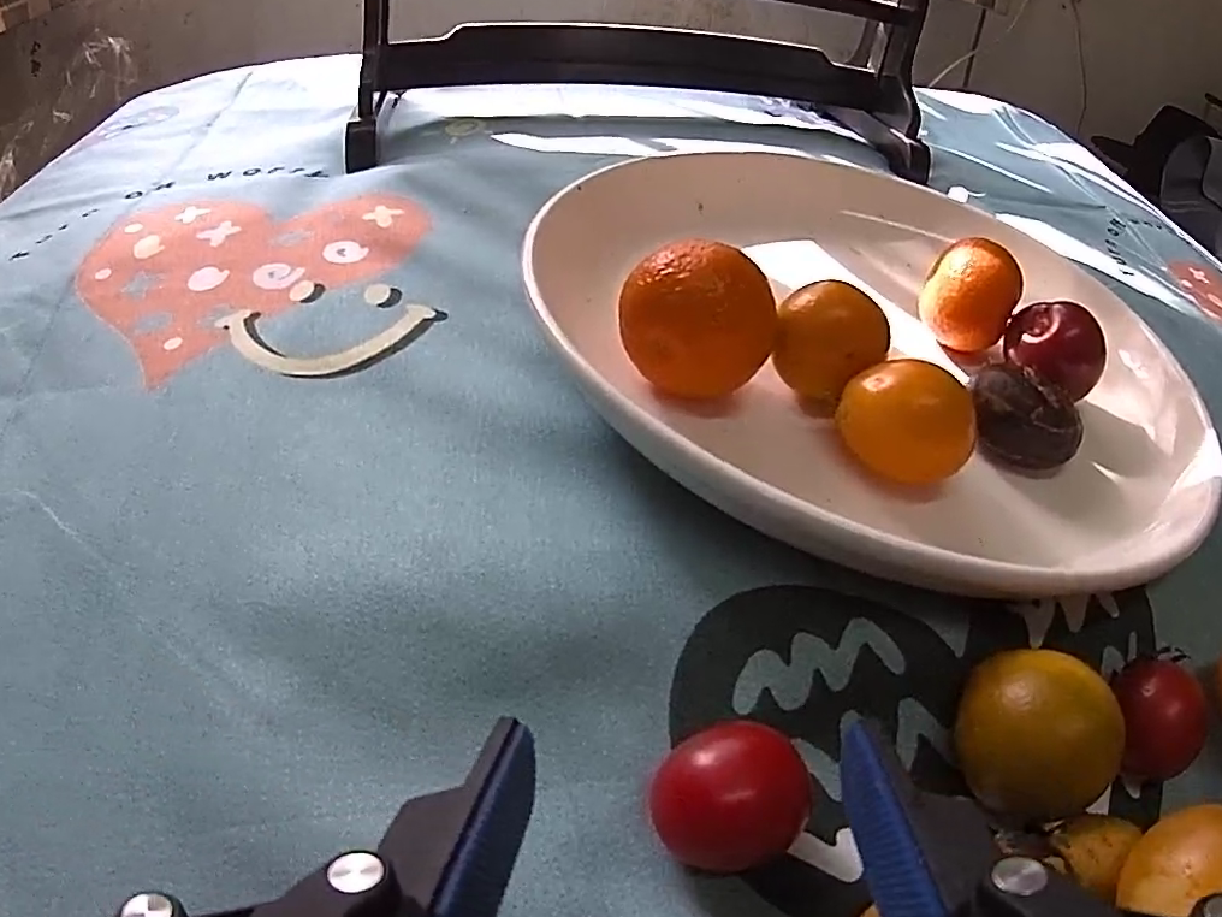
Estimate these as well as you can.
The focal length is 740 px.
Query: Check this for me: is the small red tomato seen at (733, 796) narrower than 2.1 in? Answer yes or no.
Result: yes
Query: Quick one: in the image, is the small red tomato seen at (733, 796) right of the yellow-green fruit seen at (1037, 733) or left of it?
Result: left
Query: The dark wooden stand seen at (636, 55): which way does the yellow-green fruit seen at (1037, 733) have to move to get there, right or left?
Result: left
Query: To get to the dark wooden stand seen at (636, 55) in this view, which way must the large yellow-orange fruit seen at (1210, 864) slide, left or right?
Result: left
Query: which way does the large yellow-orange fruit seen at (1210, 864) move in the image to get to the dark wooden stand seen at (636, 55), up or down?
Result: up
Query: Tell me whether the dark wooden stand seen at (636, 55) needs to go down or up in the image to reach the yellow-green fruit seen at (1037, 733).
Result: down
